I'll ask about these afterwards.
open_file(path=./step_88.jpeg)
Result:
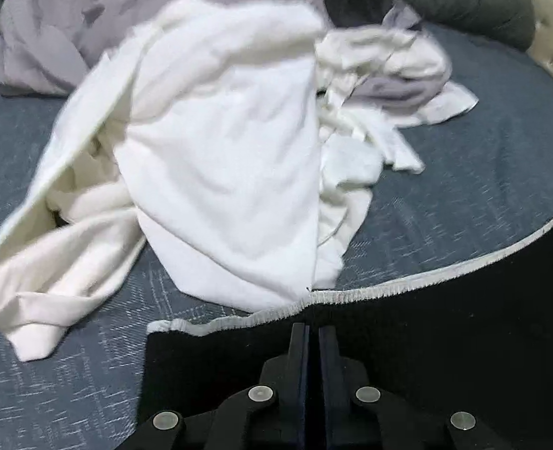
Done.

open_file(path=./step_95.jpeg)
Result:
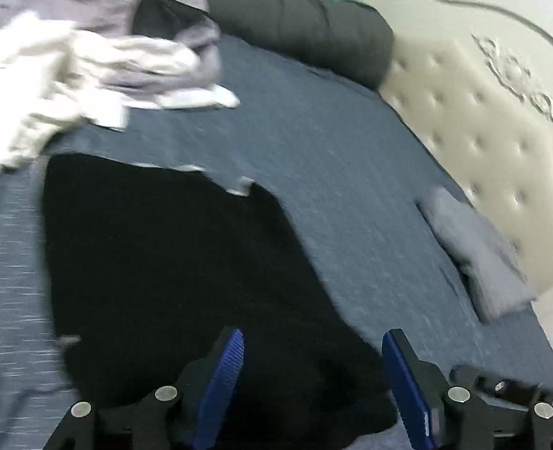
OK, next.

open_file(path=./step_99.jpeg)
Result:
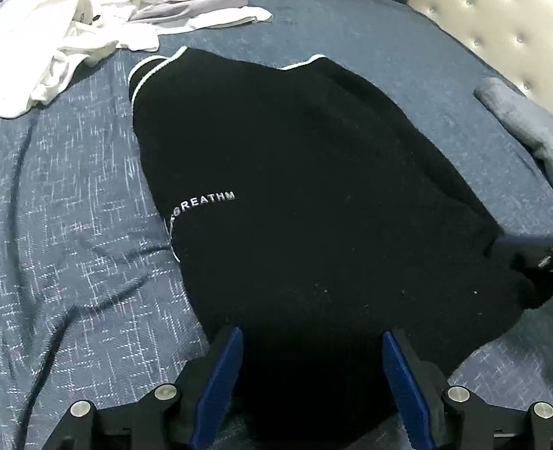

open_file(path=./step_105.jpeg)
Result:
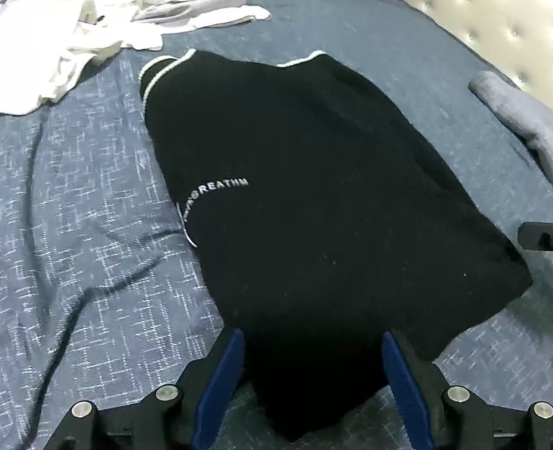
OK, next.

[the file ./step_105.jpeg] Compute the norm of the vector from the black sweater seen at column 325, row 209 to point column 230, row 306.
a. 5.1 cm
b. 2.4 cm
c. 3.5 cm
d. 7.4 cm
d.

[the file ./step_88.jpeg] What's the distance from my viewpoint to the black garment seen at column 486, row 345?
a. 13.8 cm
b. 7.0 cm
a.

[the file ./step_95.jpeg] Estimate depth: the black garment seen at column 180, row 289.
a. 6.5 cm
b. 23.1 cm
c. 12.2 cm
b.

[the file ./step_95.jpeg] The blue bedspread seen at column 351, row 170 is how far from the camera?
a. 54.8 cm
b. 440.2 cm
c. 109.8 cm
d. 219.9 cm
a.

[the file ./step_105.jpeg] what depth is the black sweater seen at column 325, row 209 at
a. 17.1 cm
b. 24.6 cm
a.

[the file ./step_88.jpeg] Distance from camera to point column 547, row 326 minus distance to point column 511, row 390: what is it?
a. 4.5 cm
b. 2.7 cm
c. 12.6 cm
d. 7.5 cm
b.

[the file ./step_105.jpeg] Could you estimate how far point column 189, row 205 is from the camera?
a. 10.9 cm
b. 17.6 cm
b.

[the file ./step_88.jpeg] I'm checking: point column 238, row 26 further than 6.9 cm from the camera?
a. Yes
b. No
a.

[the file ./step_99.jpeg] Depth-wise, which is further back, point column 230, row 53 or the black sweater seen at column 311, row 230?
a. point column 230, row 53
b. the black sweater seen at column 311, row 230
a.

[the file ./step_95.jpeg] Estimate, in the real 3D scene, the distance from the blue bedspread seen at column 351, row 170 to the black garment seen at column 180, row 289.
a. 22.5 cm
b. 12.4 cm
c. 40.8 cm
c.

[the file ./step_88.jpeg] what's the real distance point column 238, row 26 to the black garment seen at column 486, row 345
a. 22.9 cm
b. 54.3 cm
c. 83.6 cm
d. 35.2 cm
a.

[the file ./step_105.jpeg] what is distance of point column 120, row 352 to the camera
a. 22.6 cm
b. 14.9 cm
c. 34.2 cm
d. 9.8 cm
b.

